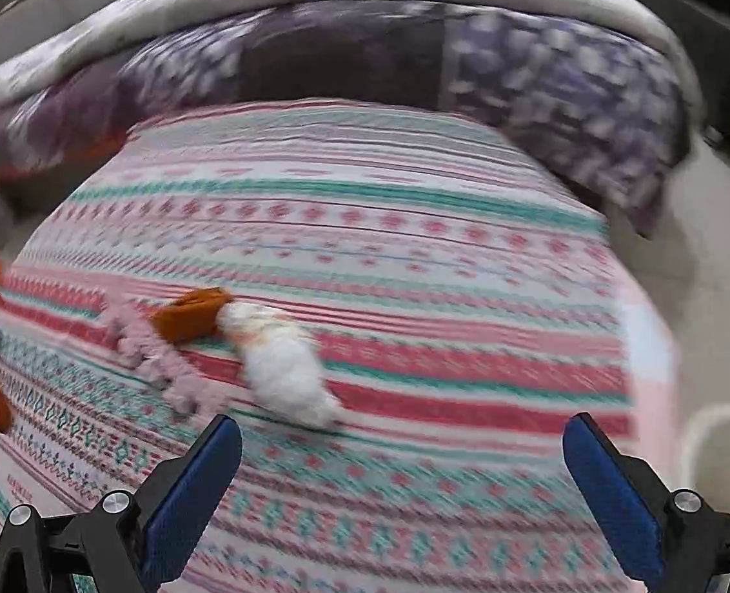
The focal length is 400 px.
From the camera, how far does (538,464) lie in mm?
164

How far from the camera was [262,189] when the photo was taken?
0.995 ft

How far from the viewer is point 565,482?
155 mm

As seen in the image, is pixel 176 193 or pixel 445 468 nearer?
pixel 445 468

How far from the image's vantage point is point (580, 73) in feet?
1.048

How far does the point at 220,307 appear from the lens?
0.228 metres

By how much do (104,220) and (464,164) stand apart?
0.344 metres

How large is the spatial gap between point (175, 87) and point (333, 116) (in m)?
0.282

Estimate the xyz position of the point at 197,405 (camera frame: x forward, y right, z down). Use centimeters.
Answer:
(20.7, -9.6, 6.1)

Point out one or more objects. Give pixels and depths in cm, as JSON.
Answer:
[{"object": "pale pink strip", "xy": [151, 351], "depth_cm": 21.9}]

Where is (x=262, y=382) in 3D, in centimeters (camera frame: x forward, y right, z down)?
(18.6, -5.0, 4.1)

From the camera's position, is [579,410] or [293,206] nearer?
[579,410]

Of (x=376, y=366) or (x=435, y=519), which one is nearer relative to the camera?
(x=435, y=519)

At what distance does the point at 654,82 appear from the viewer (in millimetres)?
301

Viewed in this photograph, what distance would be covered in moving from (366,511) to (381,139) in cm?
29.5

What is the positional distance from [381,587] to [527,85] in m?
0.437

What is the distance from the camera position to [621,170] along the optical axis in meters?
0.330

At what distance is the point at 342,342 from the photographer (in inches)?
8.66
